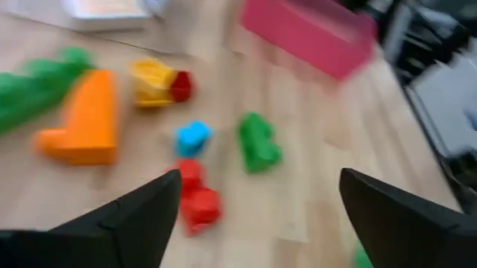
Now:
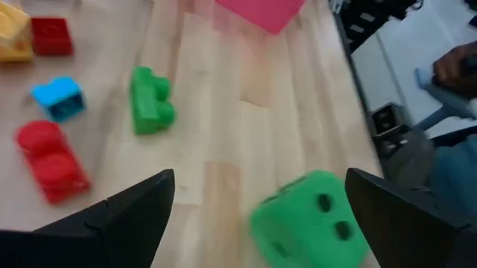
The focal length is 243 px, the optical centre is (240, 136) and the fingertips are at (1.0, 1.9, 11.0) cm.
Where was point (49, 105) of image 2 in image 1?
[191, 144]
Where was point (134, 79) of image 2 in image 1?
[246, 123]
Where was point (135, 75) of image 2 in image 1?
[247, 119]
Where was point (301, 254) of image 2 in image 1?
out of view
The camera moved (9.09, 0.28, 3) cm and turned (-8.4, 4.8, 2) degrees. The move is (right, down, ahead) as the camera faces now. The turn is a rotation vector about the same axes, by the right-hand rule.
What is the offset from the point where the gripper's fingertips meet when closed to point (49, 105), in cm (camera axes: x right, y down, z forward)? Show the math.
Match in image 1: (191, 144)
Lens distortion: small
Without the rotation = (191, 144) rotated by (8.4, -4.8, -2) degrees = (169, 110)
Disparity in x = 169 − 49 = 120 px
Pixels from centre = 169 − 240 = -71 px
Depth = (focal length × move right − pixels from centre × move ahead) / disparity = (243 × 9.09 − (-71) × 3) / 120 = (2208.87 − (-213)) / 120 = 2421.87 / 120 = 20.2 cm
Right of the camera ≈ -16.2 cm
Down from the camera ≈ -2.6 cm
Offset = (right, down, depth) − fingertips = (-16.2, -2.6, 20.2) − (1.0, 1.9, 11.0) = (-17.2, -4.5, 9.2) cm
Between the fingers? no
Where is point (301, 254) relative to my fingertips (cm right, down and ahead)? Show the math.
Match in image 1: out of view, so can't triangulate
Depth by eye ≈ 19.0 cm
Right of the camera = (x − centre x) × depth / focal length = (301 − 240) × 19.0 / 243 = 4.8 cm
Down from the camera = (y − centre y) × depth / focal length = (254 − 136) × 19.0 / 243 = 9.2 cm
Offset = (right, down, depth) − fingertips = (4.8, 9.2, 19.0) − (1.0, 1.9, 11.0) = (3.8, 7.3, 8.0) cm
Between the fingers? no
